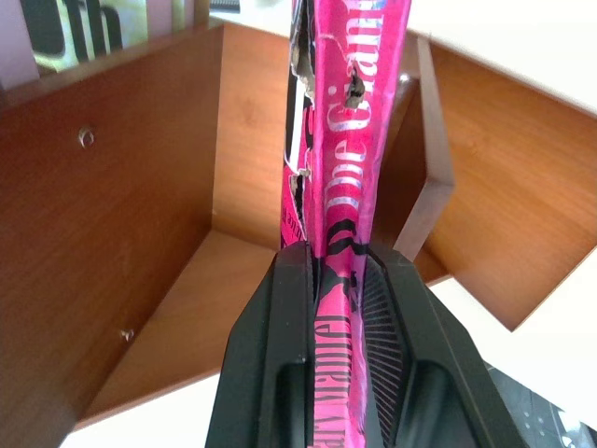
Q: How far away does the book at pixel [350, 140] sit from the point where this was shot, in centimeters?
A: 8.3 centimeters
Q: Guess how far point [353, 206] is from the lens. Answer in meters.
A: 0.085 meters
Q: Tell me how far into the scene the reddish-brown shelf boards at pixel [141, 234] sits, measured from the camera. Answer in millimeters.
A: 215 millimeters
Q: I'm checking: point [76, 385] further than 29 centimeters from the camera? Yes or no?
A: No
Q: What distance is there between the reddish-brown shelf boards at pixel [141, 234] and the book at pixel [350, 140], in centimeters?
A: 17.0 centimeters
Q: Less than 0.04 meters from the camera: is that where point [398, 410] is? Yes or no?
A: No
